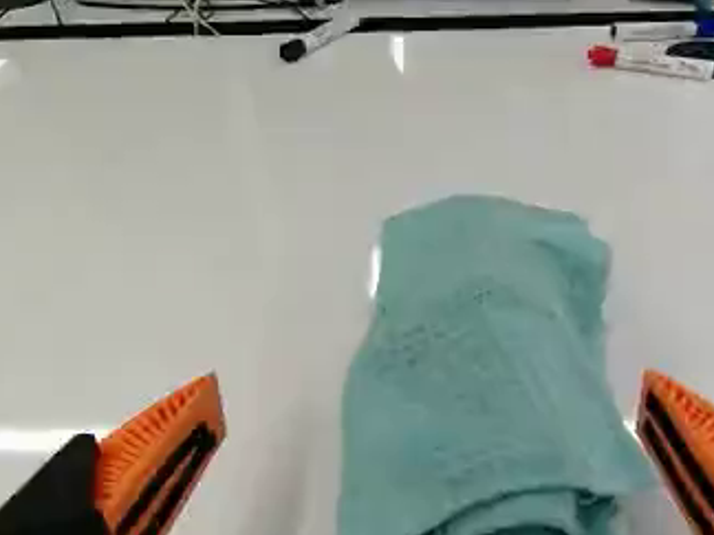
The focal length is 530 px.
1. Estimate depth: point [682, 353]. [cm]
27.0
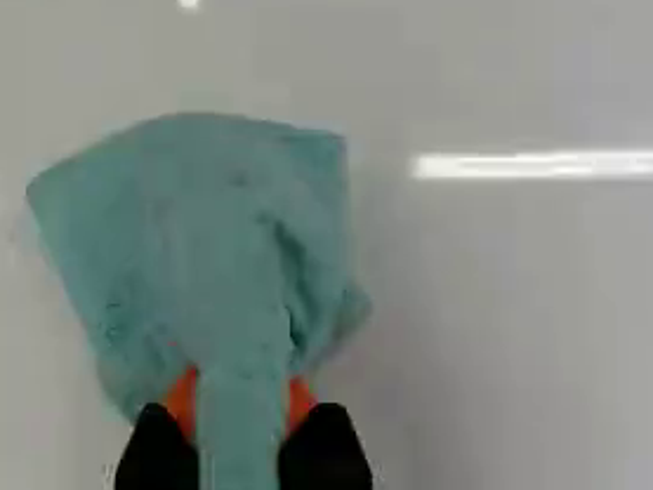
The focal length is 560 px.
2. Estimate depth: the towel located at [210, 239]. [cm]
14.8
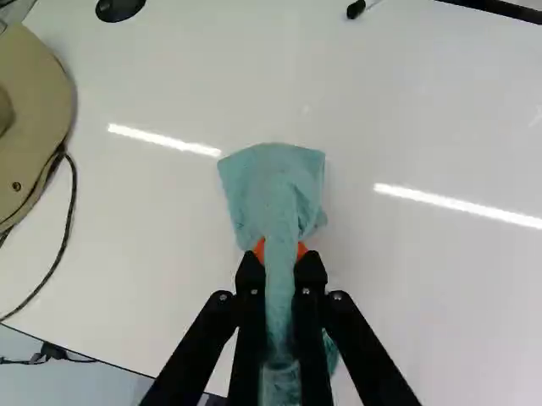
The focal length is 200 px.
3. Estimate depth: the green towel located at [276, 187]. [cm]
14.5
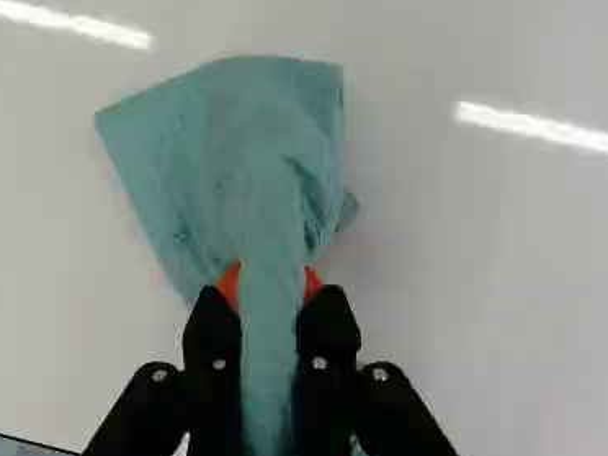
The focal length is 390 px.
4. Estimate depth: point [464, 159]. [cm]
24.3
